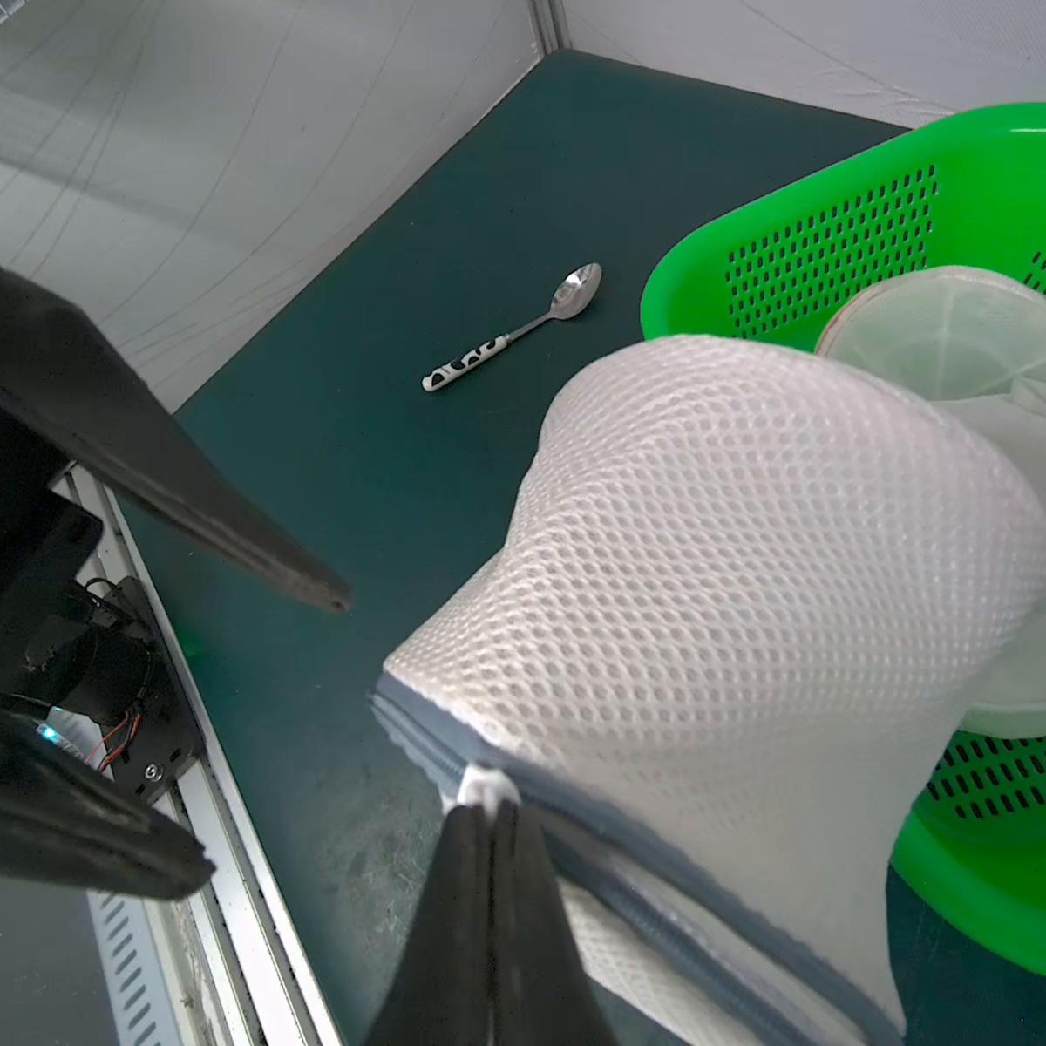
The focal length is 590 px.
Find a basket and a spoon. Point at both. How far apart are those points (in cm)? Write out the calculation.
Basket: pixel (982, 137), depth ≈ 33.9 cm
Spoon: pixel (515, 336), depth ≈ 53.2 cm
Gap across the image ≈ 26.4 cm
Depth gap = 53.2 - 33.9 = 19.3 cm
Total distance = sqrt(gap across the image^2 + depth gap^2) = sqrt(26.4^2 + 19.3^2) = 32.7 cm
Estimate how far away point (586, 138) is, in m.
0.65
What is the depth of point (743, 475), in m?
0.13
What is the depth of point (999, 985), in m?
0.26
